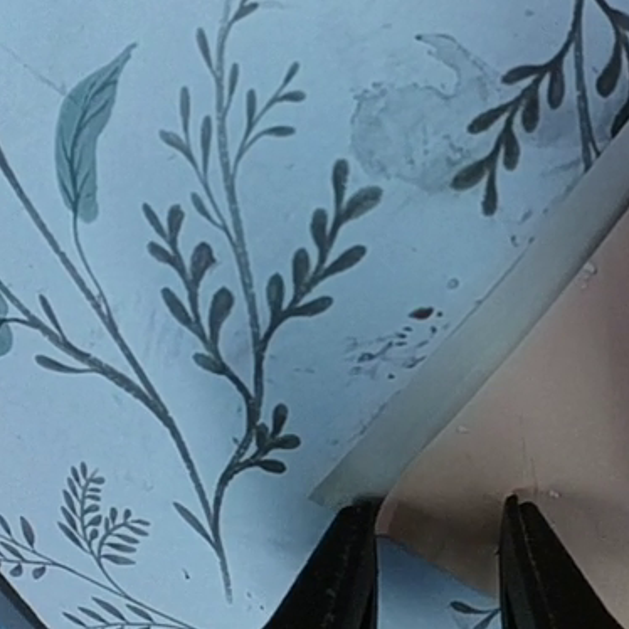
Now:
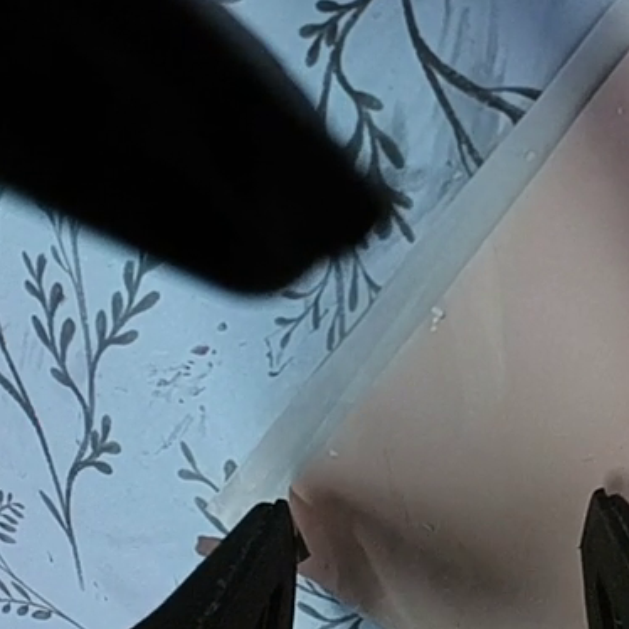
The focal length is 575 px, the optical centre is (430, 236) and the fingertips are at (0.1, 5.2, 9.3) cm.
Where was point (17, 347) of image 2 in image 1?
[138, 331]
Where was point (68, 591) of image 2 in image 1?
[208, 606]
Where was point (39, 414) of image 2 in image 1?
[175, 413]
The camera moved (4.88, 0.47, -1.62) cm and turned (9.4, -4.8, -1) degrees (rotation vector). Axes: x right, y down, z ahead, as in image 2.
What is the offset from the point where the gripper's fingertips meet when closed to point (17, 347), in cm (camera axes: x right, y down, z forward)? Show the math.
In image 1: (138, 331)
Lens distortion: too large to triangulate
Depth ≈ 10.1 cm
Right of the camera ≈ -9.0 cm
Down from the camera ≈ 2.4 cm
Offset = (right, down, depth) − fingertips = (-9.0, 2.4, 10.1) − (0.1, 5.2, 9.3) = (-9.1, -2.8, 0.8) cm
Between the fingers? no
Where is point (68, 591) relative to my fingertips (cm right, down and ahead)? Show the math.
In image 1: (208, 606)
Lens distortion: too large to triangulate
Depth ≈ 10.3 cm
Right of the camera ≈ -8.9 cm
Down from the camera ≈ 8.7 cm
Offset = (right, down, depth) − fingertips = (-8.9, 8.7, 10.3) − (0.1, 5.2, 9.3) = (-9.0, 3.5, 1.0) cm
Between the fingers? no
